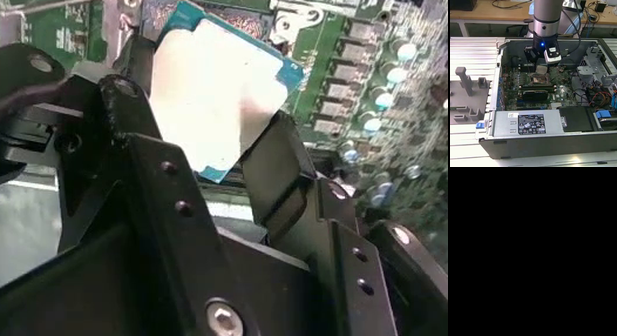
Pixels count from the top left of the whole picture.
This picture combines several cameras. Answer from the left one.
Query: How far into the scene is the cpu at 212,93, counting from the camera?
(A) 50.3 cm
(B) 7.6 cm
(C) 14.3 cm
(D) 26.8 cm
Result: (C) 14.3 cm
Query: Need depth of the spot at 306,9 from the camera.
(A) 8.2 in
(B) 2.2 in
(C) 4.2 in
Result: (A) 8.2 in
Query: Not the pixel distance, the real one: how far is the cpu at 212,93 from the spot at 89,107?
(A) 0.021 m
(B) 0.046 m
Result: (B) 0.046 m
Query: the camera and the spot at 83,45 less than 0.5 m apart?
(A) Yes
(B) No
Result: (A) Yes
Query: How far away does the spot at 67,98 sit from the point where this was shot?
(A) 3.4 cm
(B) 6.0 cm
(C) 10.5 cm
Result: (C) 10.5 cm
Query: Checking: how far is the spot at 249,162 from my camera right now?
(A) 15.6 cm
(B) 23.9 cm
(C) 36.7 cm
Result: (A) 15.6 cm
